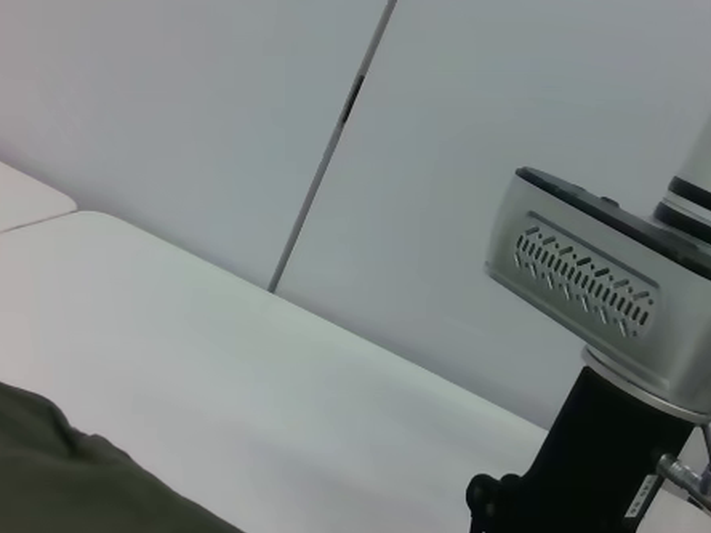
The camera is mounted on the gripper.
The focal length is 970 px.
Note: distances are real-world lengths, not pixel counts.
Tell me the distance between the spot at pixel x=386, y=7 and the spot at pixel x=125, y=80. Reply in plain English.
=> Somewhere around 9.5 in.
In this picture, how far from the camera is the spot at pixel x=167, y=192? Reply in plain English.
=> It's about 34.0 in away.
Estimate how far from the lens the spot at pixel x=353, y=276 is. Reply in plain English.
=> Approximately 33.2 in.
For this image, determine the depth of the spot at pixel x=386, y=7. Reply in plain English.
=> Somewhere near 31.1 in.
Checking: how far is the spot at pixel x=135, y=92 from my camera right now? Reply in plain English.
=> That's 33.5 in.
